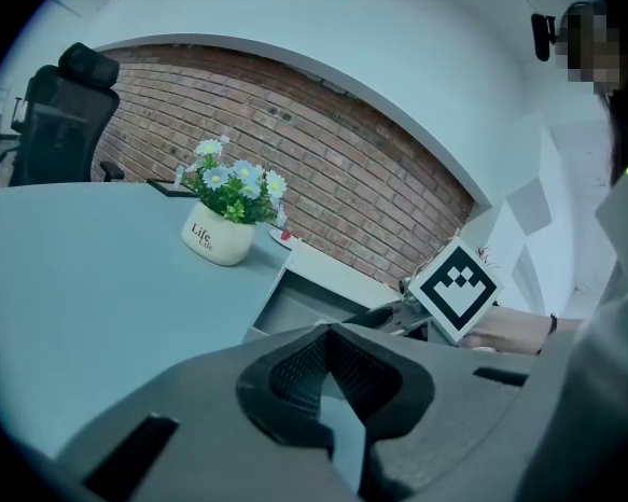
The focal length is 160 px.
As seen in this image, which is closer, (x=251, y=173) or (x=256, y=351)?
(x=256, y=351)

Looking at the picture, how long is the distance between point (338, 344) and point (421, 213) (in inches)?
32.48

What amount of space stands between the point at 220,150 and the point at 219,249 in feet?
0.495

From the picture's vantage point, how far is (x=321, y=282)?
230 mm

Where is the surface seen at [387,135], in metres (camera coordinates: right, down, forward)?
(0.323, -0.521, 0.592)

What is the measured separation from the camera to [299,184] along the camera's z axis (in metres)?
0.651

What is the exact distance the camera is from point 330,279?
0.254 metres

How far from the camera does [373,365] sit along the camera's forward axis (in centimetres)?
6.3

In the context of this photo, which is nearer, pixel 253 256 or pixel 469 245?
pixel 253 256

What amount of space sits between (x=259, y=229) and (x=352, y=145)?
0.520 m

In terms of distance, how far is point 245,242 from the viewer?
10.79 inches

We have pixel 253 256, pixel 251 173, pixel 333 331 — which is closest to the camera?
pixel 333 331

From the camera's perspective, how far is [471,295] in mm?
95

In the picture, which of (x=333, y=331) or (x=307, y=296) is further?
(x=307, y=296)

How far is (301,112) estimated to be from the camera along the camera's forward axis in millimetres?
565

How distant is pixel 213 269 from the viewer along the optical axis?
23.9 cm

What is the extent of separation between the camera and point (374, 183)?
25.76 inches

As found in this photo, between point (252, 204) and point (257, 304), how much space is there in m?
0.153

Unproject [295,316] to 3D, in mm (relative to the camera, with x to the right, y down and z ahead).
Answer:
(-28, 97, 234)

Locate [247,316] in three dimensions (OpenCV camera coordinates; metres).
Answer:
(-0.087, 0.085, 0.197)

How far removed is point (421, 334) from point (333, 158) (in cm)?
68.5

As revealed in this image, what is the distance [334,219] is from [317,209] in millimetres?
86

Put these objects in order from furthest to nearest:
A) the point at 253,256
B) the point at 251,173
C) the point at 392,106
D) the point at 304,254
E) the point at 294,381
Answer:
the point at 392,106, the point at 253,256, the point at 304,254, the point at 251,173, the point at 294,381
